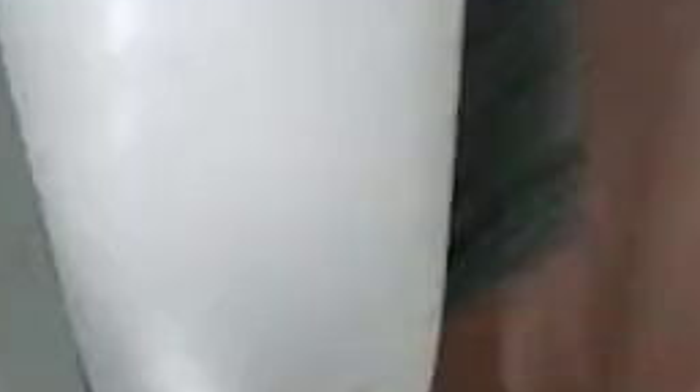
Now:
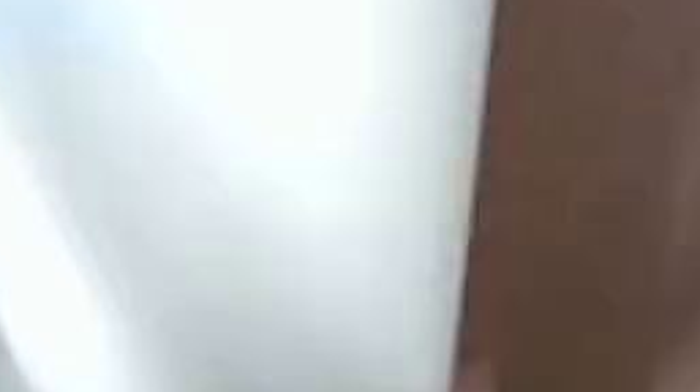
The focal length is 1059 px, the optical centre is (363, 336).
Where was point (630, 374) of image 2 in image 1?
[657, 275]
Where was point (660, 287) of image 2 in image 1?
[678, 152]
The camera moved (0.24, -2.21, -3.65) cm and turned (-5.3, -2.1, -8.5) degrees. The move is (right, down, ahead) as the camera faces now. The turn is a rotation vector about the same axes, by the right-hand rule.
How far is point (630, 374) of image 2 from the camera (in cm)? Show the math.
Match in image 1: (657, 275)
Lens distortion: small
With the camera's turn undone = (657, 275) rotated by (5.3, 2.1, 8.5) degrees = (715, 223)
Disparity in y = 223 - 374 = -151 px
Pixels from centre = 223 - 336 = -113 px
Depth = (focal length * move down - pixels from centre * move ahead) / disparity = (1059 * (-2.21) - (-113) * (-3.65)) / (-151) = (-2340.39 - 412.45) / (-151) = -2752.84 / (-151) = 18.2 cm
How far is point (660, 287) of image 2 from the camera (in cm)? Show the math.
Match in image 1: (678, 152)
Lens distortion: small
With the camera's turn undone = (678, 152) rotated by (5.3, 2.1, 8.5) degrees = (759, 100)
Disparity in y = 100 - 287 = -187 px
Pixels from centre = 100 - 336 = -236 px
Depth = (focal length * move down - pixels from centre * move ahead) / disparity = (1059 * (-2.21) - (-236) * (-3.65)) / (-187) = (-2340.39 - 861.4) / (-187) = -3201.79 / (-187) = 17.1 cm
